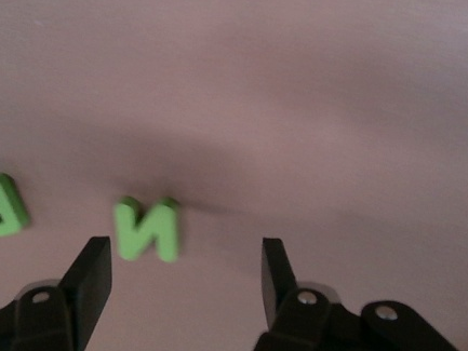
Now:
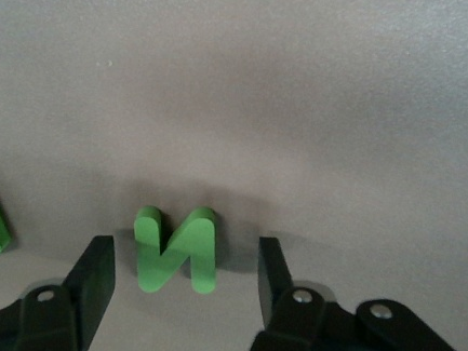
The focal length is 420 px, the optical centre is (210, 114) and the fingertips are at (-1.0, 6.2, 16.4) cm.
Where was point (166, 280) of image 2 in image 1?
[141, 251]
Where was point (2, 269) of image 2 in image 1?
[22, 242]
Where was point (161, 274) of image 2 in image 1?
[137, 247]
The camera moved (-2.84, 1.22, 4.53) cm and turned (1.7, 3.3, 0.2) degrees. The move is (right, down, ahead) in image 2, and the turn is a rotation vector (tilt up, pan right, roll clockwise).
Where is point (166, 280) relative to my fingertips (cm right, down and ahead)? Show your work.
Same point in image 1: (141, 251)
Lens distortion: small
Corrected for the turn = (141, 251) rotated by (-1.7, -3.3, -0.2) degrees = (116, 267)
Disparity in x = 116 − 166 = -50 px
Pixels from centre = 116 − 210 = -94 px
Depth = (focal length × move right − pixels from centre × move ahead) / disparity = (420 × (-2.84) − (-94) × 4.53) / (-50) = (-1192.8 − (-425.82)) / (-50) = -766.98 / (-50) = 15.3 cm
Right of the camera = (x − centre x) × depth / focal length = (166 − 210) × 15.3 / 420 = -1.6 cm
Down from the camera = (y − centre y) × depth / focal length = (280 − 114) × 15.3 / 420 = 6.0 cm
Offset = (right, down, depth) − fingertips = (-1.6, 6.0, 15.3) − (-1.0, 6.2, 16.4) = (-0.6, -0.2, -1.1) cm
Is that point where the fingertips would close? yes
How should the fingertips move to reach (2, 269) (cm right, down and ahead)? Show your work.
Same point in image 1: (22, 242)
Lens distortion: small
Corrected for the turn = (22, 242) rotated by (-1.7, -3.3, -0.2) degrees = (-9, 260)
Disparity in x = -9 − 2 = -11 px
Pixels from centre = -9 − 210 = -219 px
Depth = (focal length × move right − pixels from centre × move ahead) / disparity = (420 × (-2.84) − (-219) × 4.53) / (-11) = (-1192.8 − (-992.07)) / (-11) = -200.73 / (-11) = 18.2 cm
Right of the camera = (x − centre x) × depth / focal length = (2 − 210) × 18.2 / 420 = -9.0 cm
Down from the camera = (y − centre y) × depth / focal length = (269 − 114) × 18.2 / 420 = 6.7 cm
Offset = (right, down, depth) − fingertips = (-9.0, 6.7, 18.2) − (-1.0, 6.2, 16.4) = (-8.0, 0.5, 1.8) cm
Is that point where the fingertips would close? no
